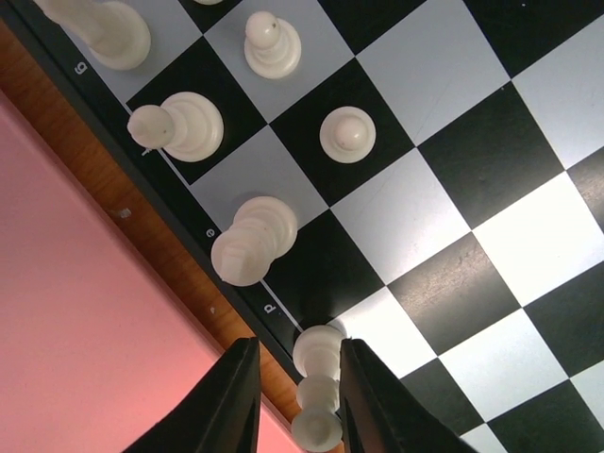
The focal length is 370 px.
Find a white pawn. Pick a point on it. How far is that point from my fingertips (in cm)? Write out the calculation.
Where the fingertips would meet: pixel (301, 361), depth ≈ 9.5 cm
White pawn: pixel (274, 46), depth ≈ 8.9 cm
Ahead = object depth − fingertip depth = 8.9 − 9.5 = -0.6 cm
Right of the fingertips ≈ -0.7 cm
Down from the fingertips ≈ -7.8 cm
Distance = √(ahead² + right² + down²) = √((-0.6)² + (-0.7)² + (-7.8)²) = 7.9 cm
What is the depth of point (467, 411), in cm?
12.8
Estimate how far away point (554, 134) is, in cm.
10.6
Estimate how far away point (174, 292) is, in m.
0.14
